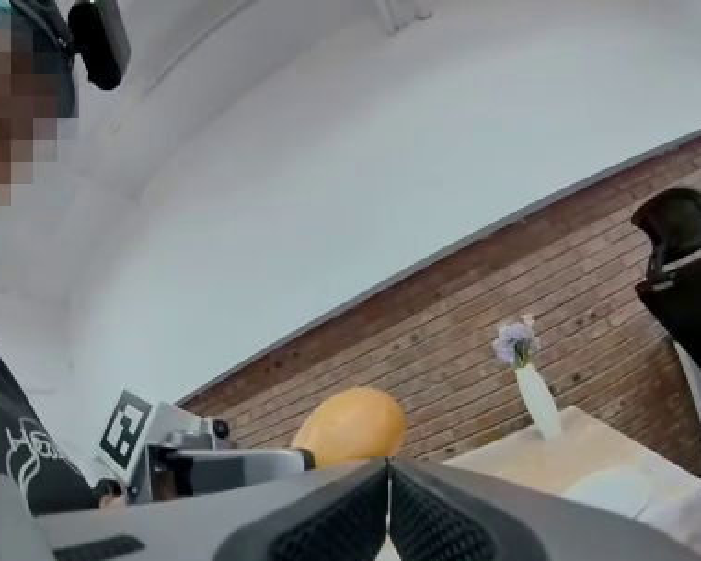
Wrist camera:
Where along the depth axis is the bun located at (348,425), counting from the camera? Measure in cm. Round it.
Maybe 16cm.
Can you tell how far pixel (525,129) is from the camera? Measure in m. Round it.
That's 0.96m.
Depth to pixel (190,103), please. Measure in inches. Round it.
Pixel (190,103) sits about 65in away.
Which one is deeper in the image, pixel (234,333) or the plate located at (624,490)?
Pixel (234,333) is further.
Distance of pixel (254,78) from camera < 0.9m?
No.
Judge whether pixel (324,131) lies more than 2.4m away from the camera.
No.
